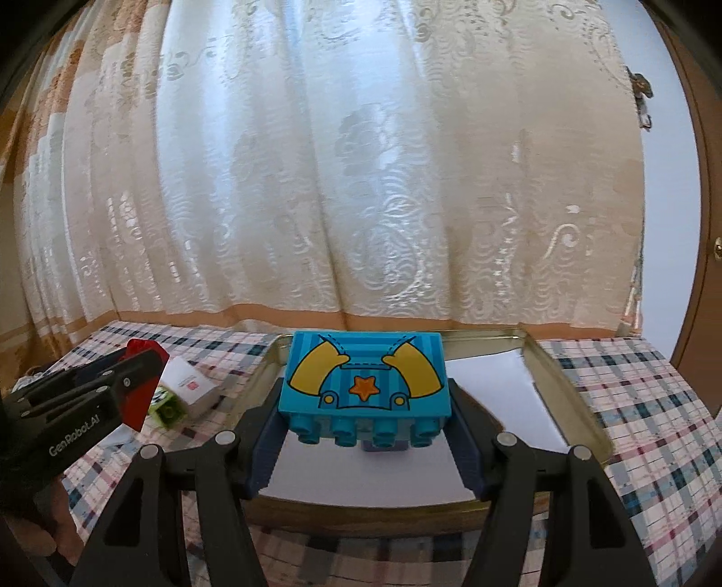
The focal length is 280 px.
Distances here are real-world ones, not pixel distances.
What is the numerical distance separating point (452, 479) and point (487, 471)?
0.145m

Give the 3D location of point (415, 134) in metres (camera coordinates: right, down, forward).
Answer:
(0.056, -0.192, 0.254)

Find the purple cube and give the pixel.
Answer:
(386, 447)

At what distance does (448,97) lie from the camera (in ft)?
0.815

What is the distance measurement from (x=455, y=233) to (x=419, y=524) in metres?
0.302

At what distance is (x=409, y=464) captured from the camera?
0.639 feet

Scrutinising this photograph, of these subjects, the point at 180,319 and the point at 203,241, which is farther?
the point at 180,319

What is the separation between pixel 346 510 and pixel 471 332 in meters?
0.239

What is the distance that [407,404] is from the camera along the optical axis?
0.089 m

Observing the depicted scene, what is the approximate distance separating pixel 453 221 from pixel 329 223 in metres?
0.155

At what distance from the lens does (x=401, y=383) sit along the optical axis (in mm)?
95

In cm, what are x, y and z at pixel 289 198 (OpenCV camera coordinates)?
(-9.1, -13.8, 31.0)

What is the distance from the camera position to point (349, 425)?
0.290ft

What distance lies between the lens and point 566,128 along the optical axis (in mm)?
203

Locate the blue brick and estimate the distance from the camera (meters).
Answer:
(365,384), 0.095 meters

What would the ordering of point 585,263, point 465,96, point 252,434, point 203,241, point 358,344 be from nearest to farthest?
1. point 252,434
2. point 358,344
3. point 465,96
4. point 585,263
5. point 203,241

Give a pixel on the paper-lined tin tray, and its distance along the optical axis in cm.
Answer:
[568,398], 18.8 cm

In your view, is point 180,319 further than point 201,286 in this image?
Yes

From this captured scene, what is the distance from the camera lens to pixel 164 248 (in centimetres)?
37.8

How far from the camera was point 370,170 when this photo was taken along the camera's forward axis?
0.287m
